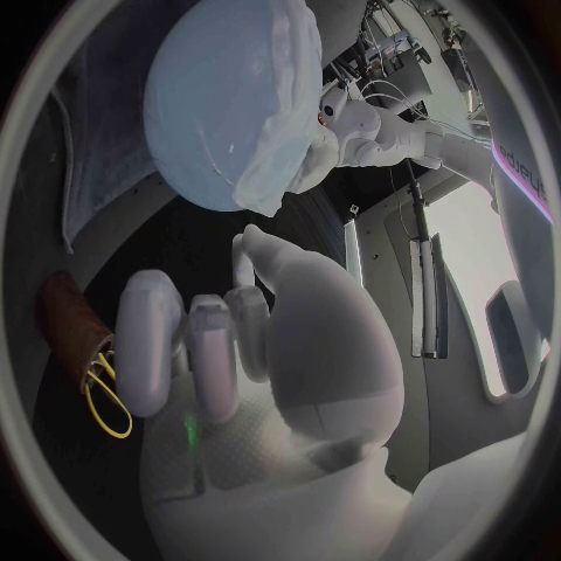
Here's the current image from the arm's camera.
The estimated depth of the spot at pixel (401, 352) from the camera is 113.3 centimeters.
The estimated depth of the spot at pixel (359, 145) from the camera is 22.6 centimeters.
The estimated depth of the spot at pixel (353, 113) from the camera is 19.2 centimeters.
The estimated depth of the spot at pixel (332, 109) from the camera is 18.9 centimeters.
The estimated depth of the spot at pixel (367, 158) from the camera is 23.6 centimeters.
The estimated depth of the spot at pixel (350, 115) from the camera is 19.4 centimeters.
